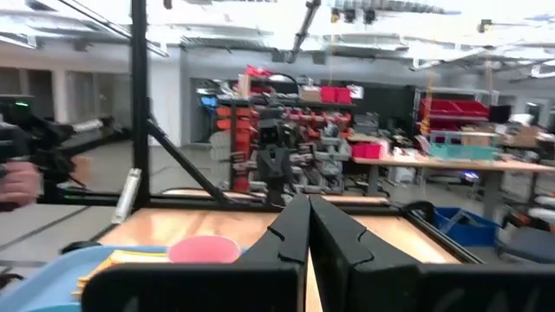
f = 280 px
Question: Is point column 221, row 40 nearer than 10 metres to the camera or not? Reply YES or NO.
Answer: YES

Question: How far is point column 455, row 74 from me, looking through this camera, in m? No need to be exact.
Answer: 4.65 metres.

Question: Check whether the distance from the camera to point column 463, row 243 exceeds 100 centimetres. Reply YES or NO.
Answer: YES

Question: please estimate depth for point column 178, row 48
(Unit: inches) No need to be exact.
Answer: Maybe 193 inches.

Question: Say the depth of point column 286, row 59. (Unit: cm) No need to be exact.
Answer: I'd estimate 487 centimetres.

